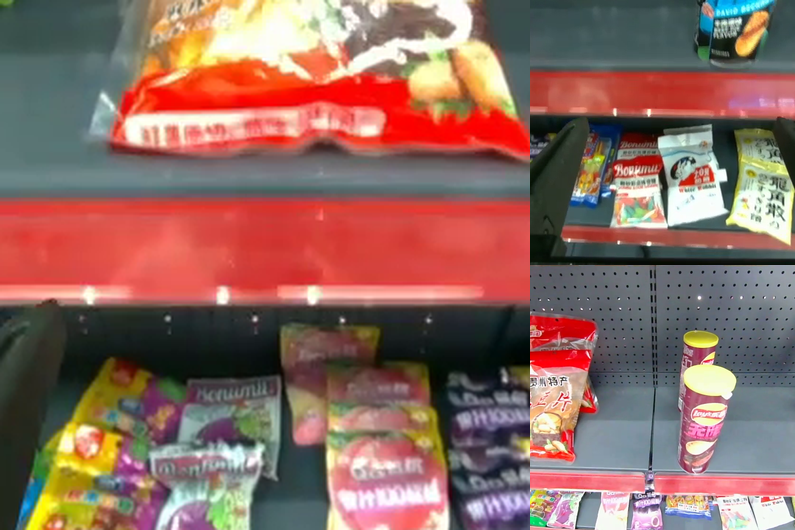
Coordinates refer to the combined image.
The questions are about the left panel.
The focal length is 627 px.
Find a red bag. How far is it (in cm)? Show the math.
Pixel: (317, 76)
Opposite edges: (110, 73), (507, 81)
Size in the image = √((507 − 110)² + (81 − 73)²) = 397 px
Real size ≈ 17.9 cm
Distance = focal length × real size / size in the image = 627 × 17.9 / 397 = 28.3 cm
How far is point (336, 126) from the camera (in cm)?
26.5
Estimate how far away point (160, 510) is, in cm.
57.6
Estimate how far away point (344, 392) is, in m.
0.667
